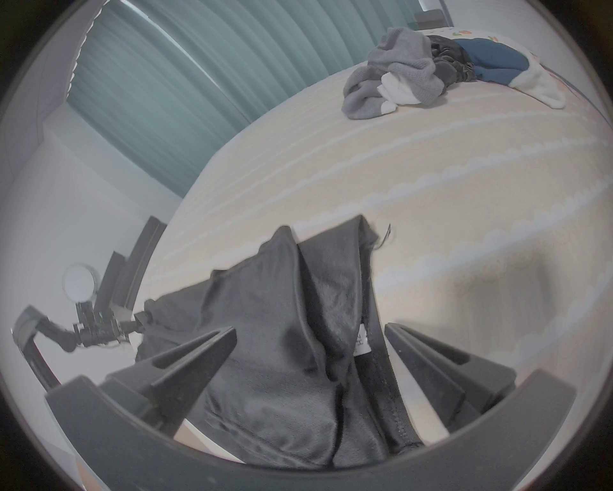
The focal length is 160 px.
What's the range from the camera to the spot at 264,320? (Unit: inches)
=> 5.9 inches
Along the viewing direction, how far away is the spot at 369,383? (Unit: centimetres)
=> 8.4 centimetres
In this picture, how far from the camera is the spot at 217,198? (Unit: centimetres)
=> 43.3 centimetres
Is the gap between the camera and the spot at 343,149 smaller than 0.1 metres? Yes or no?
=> no
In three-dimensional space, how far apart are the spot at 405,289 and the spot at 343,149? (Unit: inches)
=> 8.2 inches
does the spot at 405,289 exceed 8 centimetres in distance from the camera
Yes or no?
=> yes
